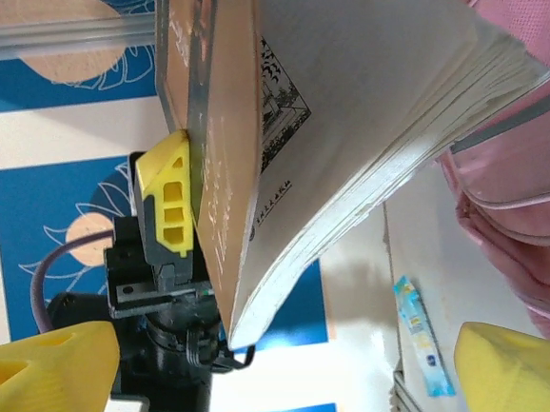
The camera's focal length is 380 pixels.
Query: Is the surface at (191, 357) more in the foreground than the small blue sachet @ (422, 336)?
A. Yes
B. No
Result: A. Yes
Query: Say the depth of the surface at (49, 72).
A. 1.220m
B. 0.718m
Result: B. 0.718m
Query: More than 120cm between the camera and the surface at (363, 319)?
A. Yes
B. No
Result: B. No
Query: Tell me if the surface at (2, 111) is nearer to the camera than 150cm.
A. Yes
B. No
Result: A. Yes
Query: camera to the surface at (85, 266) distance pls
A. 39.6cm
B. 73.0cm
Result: B. 73.0cm
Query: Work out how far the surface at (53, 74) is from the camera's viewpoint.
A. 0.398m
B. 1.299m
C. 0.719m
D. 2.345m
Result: C. 0.719m
